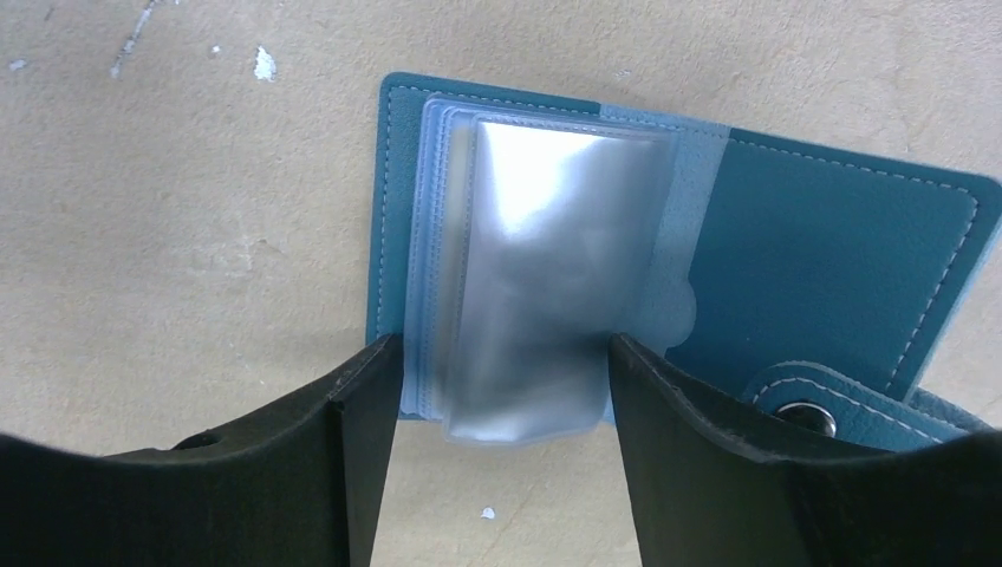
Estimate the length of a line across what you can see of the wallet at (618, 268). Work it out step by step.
True size ≈ 15.3 cm
Edges: (371, 253), (964, 289)
Size in the image = sqrt((964 - 371)^2 + (289 - 253)^2) = 594 px
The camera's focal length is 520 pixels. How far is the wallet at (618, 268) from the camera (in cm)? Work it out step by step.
Distance from the camera = focal length * true size / size in the image = 520 * 15.3 / 594 = 13.4 cm
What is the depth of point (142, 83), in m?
0.121
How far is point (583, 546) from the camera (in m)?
0.210
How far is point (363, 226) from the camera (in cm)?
14.4
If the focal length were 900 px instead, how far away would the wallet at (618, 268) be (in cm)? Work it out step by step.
Distance from the camera = focal length * true size / size in the image = 900 * 15.3 / 594 = 23.2 cm
